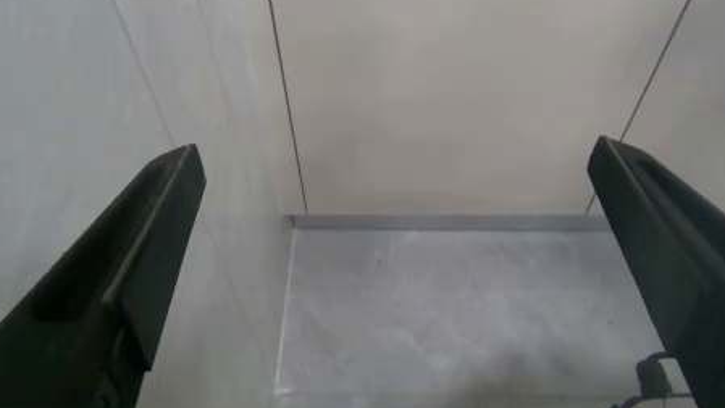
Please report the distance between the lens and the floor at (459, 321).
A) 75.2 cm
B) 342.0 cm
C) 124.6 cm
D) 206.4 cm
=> A
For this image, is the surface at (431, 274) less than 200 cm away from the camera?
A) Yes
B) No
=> A
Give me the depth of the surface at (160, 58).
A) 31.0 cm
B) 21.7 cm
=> A
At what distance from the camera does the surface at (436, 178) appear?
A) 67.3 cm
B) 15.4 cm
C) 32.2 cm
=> A
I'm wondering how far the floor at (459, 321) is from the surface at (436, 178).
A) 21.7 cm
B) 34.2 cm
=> A
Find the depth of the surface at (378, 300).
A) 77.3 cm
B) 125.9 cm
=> A
